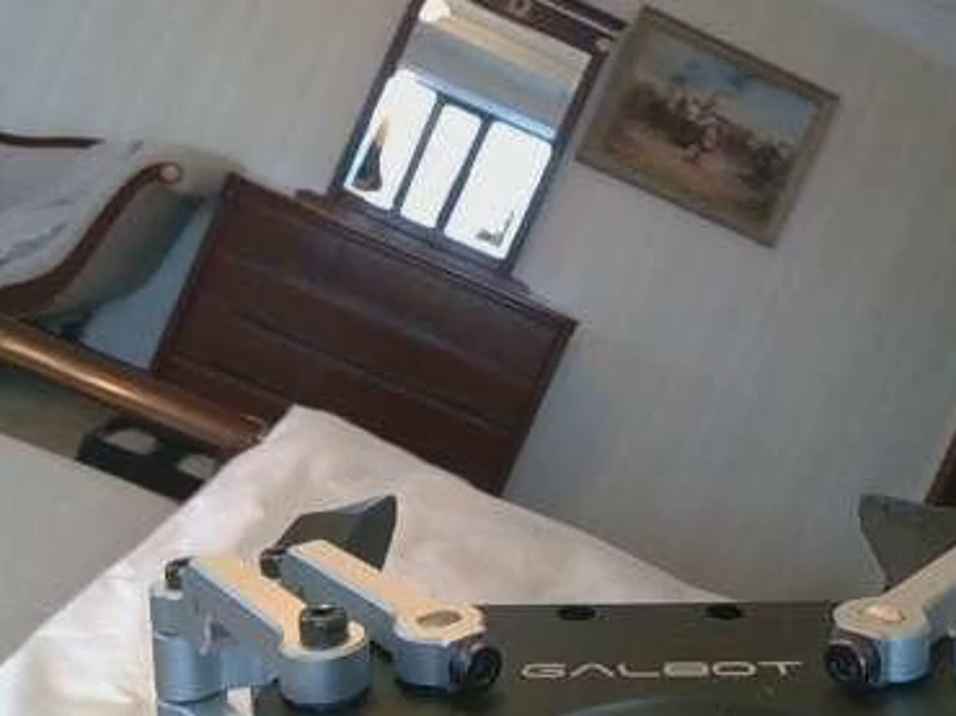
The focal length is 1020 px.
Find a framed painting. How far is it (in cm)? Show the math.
Pixel: (709, 125)
Edges: (601, 78), (805, 173)
Apparent span = √((805 - 601)² + (173 - 78)²) = 225 px
Real span ≈ 82.7 cm
Distance = focal length · real span / apparent span = 1020 · 82.7 / 225 = 374.9 cm
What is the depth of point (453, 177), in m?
3.60
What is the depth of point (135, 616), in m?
0.89
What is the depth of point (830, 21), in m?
3.74
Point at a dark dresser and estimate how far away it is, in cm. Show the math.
Pixel: (363, 332)
Edges: (193, 269), (536, 413)
Apparent span = √((536 - 193)² + (413 - 269)²) = 372 px
Real span ≈ 114.1 cm
Distance = focal length · real span / apparent span = 1020 · 114.1 / 372 = 312.9 cm
